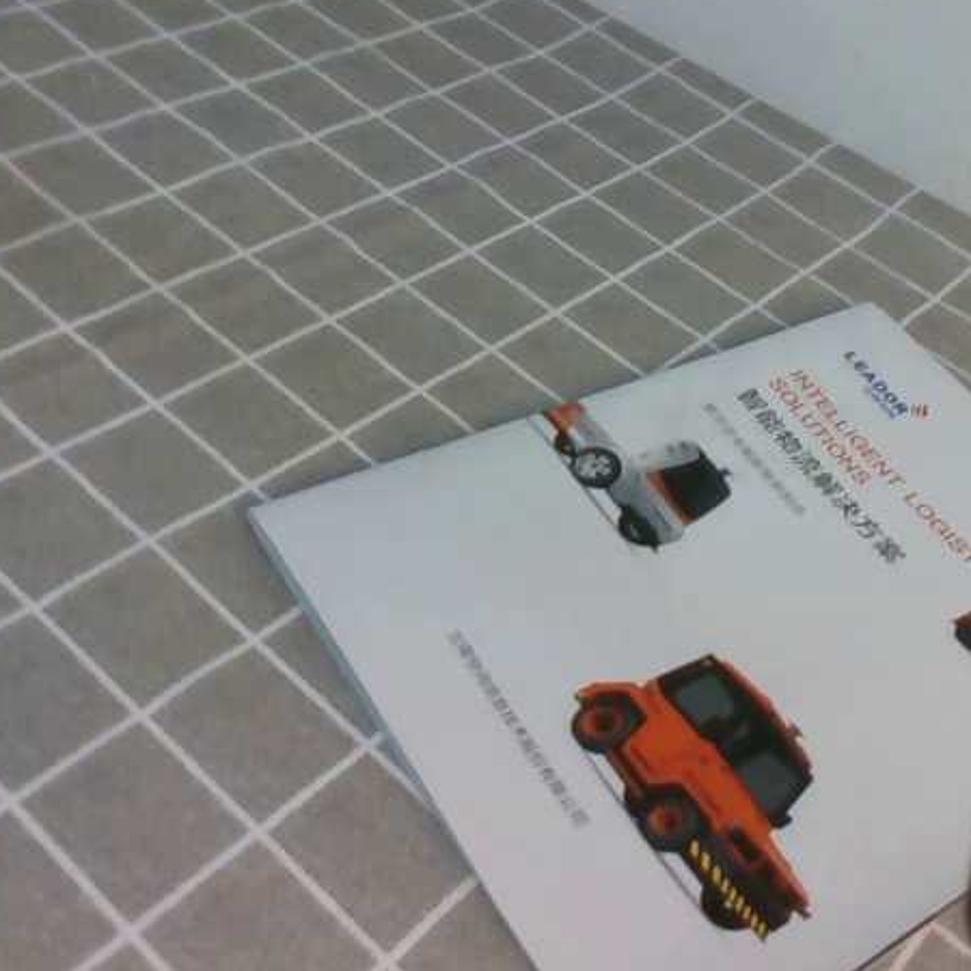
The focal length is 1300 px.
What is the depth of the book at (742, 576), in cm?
45.2
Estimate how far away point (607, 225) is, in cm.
57.6
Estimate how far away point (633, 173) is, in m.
0.611
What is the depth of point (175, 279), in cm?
47.9
